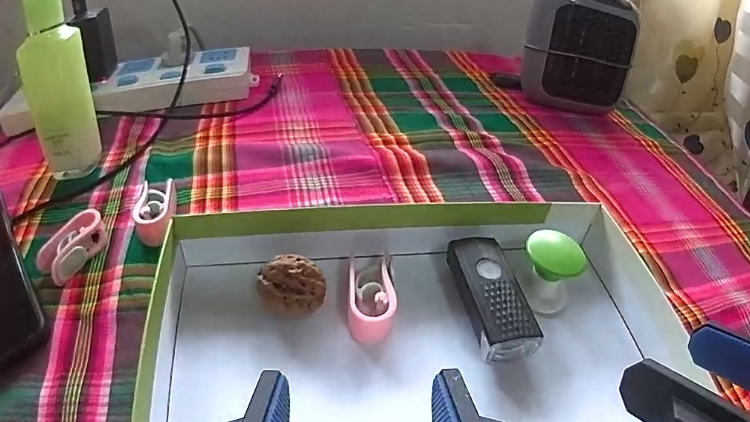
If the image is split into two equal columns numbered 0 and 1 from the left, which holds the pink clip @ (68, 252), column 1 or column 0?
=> column 0
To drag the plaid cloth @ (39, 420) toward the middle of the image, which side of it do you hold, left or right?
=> right
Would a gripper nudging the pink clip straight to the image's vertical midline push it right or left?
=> right
